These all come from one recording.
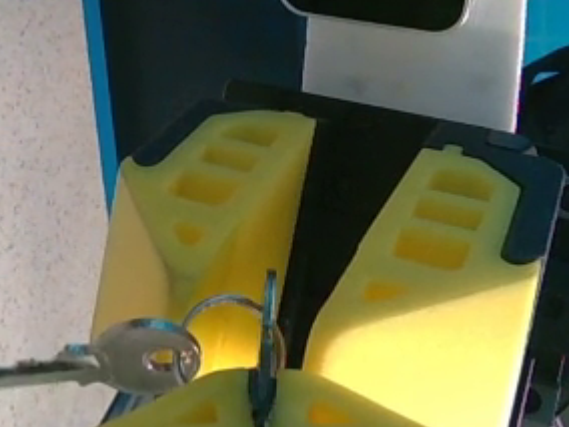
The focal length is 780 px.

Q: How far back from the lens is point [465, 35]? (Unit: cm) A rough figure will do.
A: 17cm
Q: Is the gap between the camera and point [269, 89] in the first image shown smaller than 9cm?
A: no
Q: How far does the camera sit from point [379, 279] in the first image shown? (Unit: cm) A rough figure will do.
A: 11cm
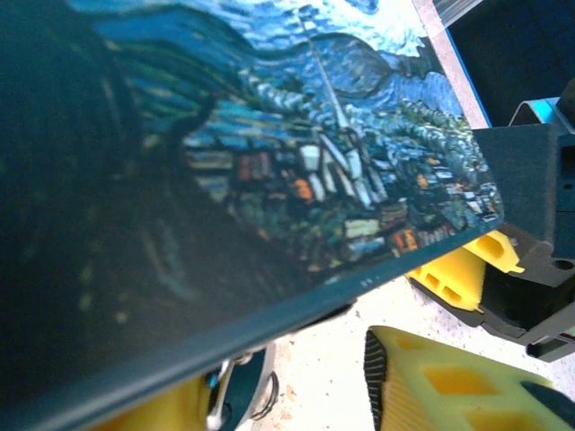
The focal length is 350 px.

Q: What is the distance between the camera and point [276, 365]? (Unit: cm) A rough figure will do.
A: 12cm
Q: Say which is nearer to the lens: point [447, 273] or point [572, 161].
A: point [572, 161]
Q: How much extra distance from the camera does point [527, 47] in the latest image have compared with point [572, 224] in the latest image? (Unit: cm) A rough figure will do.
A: 39cm
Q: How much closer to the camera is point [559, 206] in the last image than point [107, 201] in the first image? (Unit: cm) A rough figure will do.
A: 56cm
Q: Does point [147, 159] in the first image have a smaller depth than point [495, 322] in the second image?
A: yes
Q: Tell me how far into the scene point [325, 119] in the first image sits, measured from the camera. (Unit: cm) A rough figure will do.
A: 17cm
